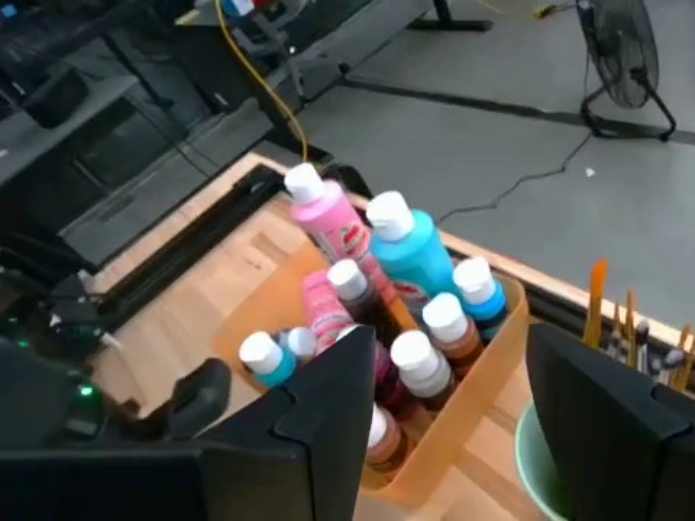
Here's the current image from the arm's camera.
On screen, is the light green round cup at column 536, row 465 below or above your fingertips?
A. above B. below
B. below
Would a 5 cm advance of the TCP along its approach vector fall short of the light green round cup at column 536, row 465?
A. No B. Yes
B. Yes
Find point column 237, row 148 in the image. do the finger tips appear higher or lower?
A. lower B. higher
A. lower
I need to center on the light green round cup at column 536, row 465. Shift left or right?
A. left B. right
B. right
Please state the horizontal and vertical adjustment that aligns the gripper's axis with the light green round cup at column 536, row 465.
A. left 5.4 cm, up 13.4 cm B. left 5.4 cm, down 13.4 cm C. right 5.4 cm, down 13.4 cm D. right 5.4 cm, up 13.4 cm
C. right 5.4 cm, down 13.4 cm
